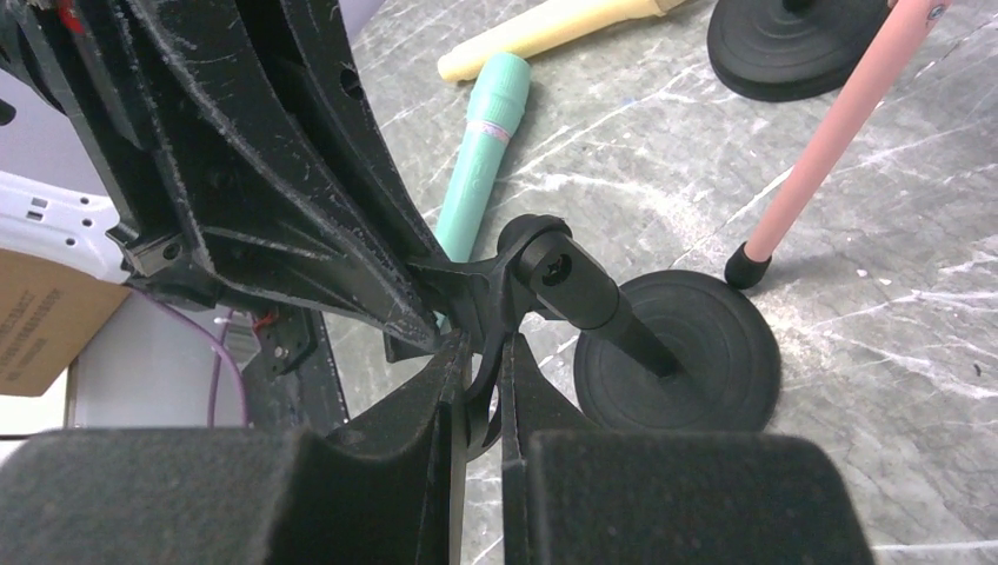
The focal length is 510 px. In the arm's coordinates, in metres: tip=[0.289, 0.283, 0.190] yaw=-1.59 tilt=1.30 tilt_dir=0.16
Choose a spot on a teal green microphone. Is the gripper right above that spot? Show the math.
Teal green microphone: pixel (497, 105)
Spot straight below the gripper: (671, 407)
Gap right in the picture ≈ -0.096 m
Gap up in the picture ≈ 0.229 m
Picture right, in the arm's axes = (cos(yaw), sin(yaw)) = (cos(-1.59), sin(-1.59)) = (-0.019, -1.000)
Picture up, in the arm's axes = (-sin(yaw), cos(yaw)) = (1.000, -0.019)
Move = gap right · picture right + gap up · picture up = -0.096 · (-0.019, -1.000) + 0.229 · (1.000, -0.019) = (0.231, 0.092) m
Target = tip + move = (0.289, 0.283) + (0.231, 0.092) = (0.520, 0.375) m
Distance to move = √(0.231² + 0.092²) = 0.249 m
Lined up (within 0.02 m)? 0.249 ≥ 0.02, so no
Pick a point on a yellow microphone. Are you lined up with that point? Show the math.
Yellow microphone: pixel (525, 32)
Spot straight below the gripper: (671, 407)
Gap right in the picture ≈ -0.076 m
Gap up in the picture ≈ 0.301 m
Picture right, in the arm's axes = (cos(yaw), sin(yaw)) = (cos(-1.59), sin(-1.59)) = (-0.019, -1.000)
Picture up, in the arm's axes = (-sin(yaw), cos(yaw)) = (1.000, -0.019)
Move = gap right · picture right + gap up · picture up = -0.076 · (-0.019, -1.000) + 0.301 · (1.000, -0.019) = (0.302, 0.070) m
Target = tip + move = (0.289, 0.283) + (0.302, 0.070) = (0.591, 0.353) m
Distance to move = √(0.302² + 0.070²) = 0.310 m
Lined up (within 0.02 m)? 0.310 ≥ 0.02, so no
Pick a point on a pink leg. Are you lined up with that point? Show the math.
Pink leg: pixel (867, 94)
Spot straight below the gripper: (671, 407)
Gap right in the picture ≈ 0.112 m
Gap up in the picture ≈ 0.092 m
Picture right, in the arm's axes = (cos(yaw), sin(yaw)) = (cos(-1.59), sin(-1.59)) = (-0.019, -1.000)
Picture up, in the arm's axes = (-sin(yaw), cos(yaw)) = (1.000, -0.019)
Move = gap right · picture right + gap up · picture up = 0.112 · (-0.019, -1.000) + 0.092 · (1.000, -0.019) = (0.090, -0.114) m
Target = tip + move = (0.289, 0.283) + (0.090, -0.114) = (0.379, 0.169) m
Distance to move = √(0.090² + (-0.114)²) = 0.145 m
Lined up (within 0.02 m)? 0.145 ≥ 0.02, so no
